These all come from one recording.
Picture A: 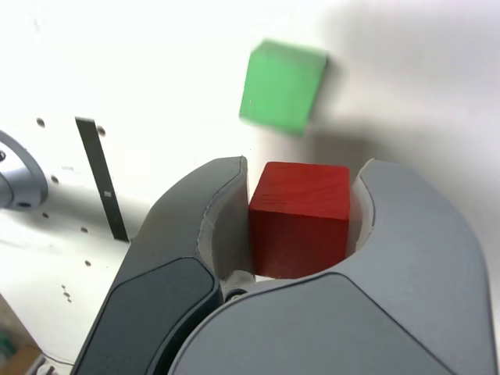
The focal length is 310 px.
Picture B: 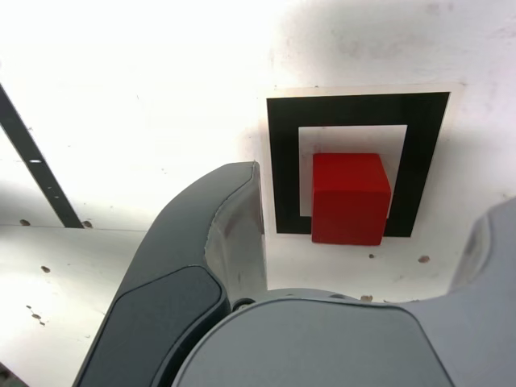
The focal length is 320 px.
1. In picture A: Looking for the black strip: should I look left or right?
Left
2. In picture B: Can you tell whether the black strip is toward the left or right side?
Left
